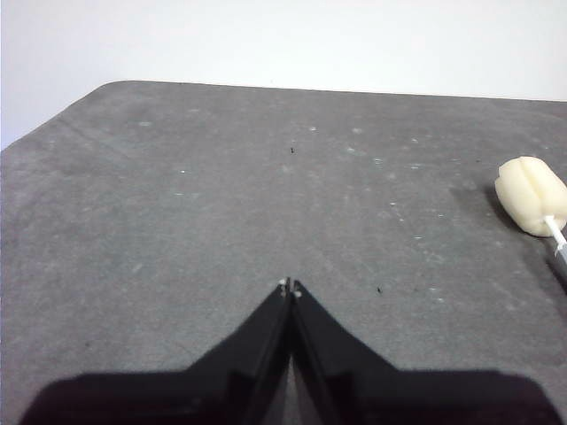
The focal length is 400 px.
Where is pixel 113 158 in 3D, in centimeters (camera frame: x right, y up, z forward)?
(-20.4, 6.3, 46.7)

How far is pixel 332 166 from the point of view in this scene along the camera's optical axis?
47.5cm

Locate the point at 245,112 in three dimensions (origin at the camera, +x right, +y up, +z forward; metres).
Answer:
(-0.068, 0.155, 0.620)

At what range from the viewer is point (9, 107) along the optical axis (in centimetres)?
75.4

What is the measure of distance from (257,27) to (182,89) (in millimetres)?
168

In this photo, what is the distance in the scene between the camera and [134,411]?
0.05 metres

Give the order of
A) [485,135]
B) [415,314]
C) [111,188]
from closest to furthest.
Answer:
[415,314] < [111,188] < [485,135]

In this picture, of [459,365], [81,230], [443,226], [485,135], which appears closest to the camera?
[459,365]

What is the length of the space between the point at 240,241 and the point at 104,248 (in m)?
0.11

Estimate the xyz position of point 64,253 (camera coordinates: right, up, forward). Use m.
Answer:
(-0.180, -0.032, 0.322)

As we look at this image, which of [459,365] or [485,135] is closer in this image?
[459,365]

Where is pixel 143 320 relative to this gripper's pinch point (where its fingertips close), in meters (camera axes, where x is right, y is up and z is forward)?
(-0.097, -0.045, 0.135)

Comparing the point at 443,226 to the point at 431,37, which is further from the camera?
the point at 431,37

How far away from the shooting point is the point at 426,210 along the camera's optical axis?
1.316 feet

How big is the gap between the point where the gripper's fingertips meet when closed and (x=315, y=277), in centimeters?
18.0

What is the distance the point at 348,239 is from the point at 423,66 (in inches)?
18.98

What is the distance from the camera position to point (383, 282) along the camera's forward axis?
1.017 ft

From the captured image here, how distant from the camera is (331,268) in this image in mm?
319

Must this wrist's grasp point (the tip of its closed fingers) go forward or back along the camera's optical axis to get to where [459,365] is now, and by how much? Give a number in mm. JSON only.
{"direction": "forward", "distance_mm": 116}

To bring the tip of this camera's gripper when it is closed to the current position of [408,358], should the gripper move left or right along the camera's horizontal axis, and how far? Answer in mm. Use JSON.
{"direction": "right", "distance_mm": 74}

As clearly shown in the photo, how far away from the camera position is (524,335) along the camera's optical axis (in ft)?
0.89

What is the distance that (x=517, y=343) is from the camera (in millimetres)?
265

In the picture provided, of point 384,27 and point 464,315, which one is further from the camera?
point 384,27

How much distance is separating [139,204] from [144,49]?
435 millimetres

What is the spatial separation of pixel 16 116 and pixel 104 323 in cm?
68.6

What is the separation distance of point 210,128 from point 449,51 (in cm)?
43.5

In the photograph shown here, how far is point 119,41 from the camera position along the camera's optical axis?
697 millimetres
